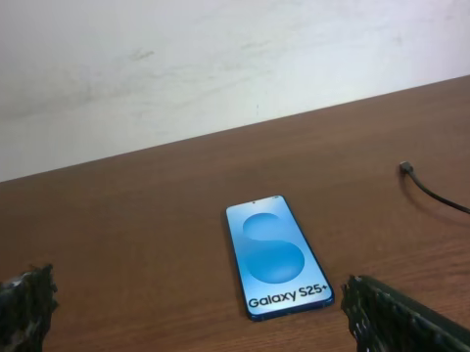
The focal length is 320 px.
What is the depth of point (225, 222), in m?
0.377
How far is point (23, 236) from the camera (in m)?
0.449
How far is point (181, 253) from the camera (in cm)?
34.8
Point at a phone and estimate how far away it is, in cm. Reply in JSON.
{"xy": [286, 286], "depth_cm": 27.9}
